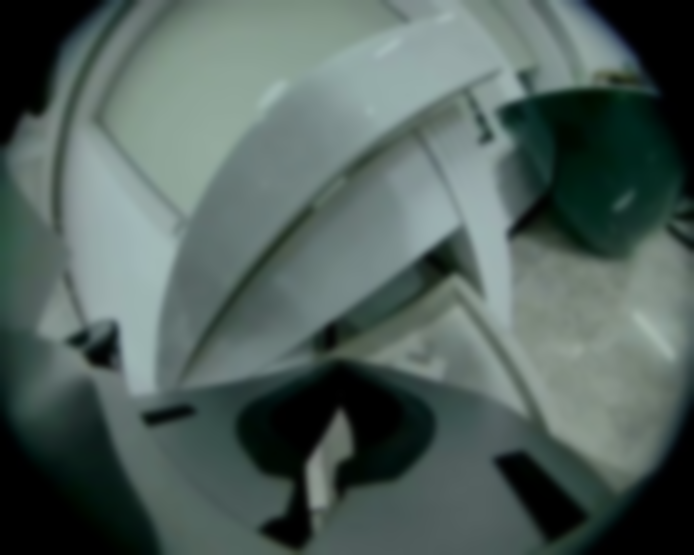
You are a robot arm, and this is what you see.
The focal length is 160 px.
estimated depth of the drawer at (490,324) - 12.6 cm
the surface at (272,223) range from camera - 8.0 cm
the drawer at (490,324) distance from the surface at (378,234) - 14.2 cm
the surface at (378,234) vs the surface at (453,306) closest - the surface at (378,234)
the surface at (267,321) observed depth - 16.6 cm
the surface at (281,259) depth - 13.1 cm
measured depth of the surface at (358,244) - 12.7 cm
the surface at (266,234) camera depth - 8.2 cm
